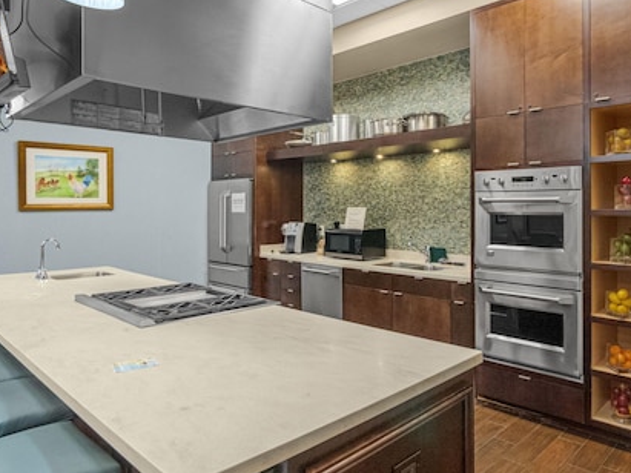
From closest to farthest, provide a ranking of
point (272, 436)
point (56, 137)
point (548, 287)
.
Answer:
point (272, 436) → point (548, 287) → point (56, 137)

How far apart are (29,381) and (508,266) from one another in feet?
8.45

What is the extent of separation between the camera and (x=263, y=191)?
5.31m

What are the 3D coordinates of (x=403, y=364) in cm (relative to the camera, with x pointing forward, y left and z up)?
(141, -26, -38)

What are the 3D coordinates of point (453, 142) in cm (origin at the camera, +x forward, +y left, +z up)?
(369, -112, 76)

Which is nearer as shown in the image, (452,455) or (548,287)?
(452,455)

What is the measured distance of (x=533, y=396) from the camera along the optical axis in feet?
9.67

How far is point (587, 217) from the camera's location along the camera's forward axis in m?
2.63

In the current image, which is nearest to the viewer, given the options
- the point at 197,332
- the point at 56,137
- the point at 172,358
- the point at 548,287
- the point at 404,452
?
the point at 404,452

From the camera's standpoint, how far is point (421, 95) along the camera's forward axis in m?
4.33

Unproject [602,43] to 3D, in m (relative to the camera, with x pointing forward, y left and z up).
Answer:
(2.50, -1.67, 1.12)

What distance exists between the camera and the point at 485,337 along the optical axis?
10.4 feet

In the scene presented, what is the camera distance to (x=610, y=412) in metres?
2.74

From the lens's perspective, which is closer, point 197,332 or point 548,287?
point 197,332

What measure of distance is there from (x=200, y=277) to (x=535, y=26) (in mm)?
4545

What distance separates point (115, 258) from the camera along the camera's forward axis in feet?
17.5

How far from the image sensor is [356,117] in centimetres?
465

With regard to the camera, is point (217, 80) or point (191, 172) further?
point (191, 172)

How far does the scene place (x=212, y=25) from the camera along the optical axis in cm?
194

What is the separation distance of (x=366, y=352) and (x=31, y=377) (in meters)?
1.49

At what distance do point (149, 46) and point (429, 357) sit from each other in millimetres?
1452

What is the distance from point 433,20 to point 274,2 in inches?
71.5

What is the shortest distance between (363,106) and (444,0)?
168cm
